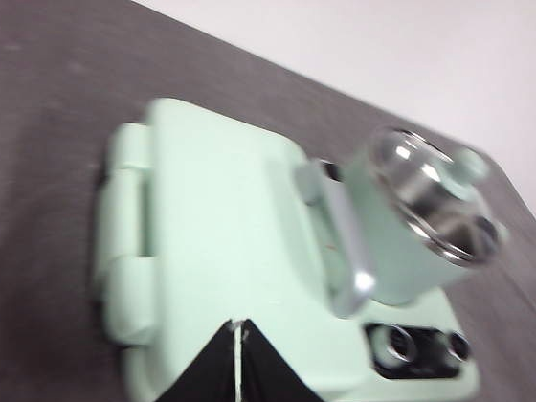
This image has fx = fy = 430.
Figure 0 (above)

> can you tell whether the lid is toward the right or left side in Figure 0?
right
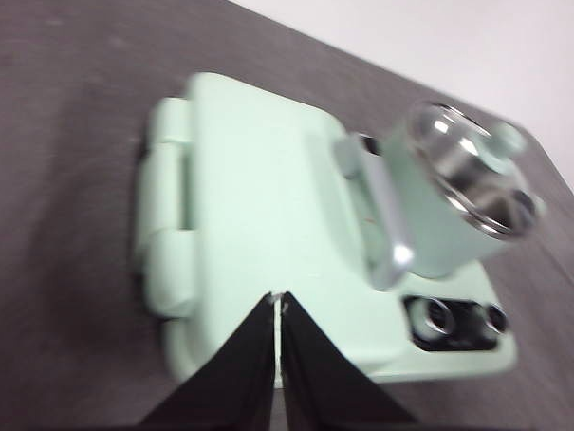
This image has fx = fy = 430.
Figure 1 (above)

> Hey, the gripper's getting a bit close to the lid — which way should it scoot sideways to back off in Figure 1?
left
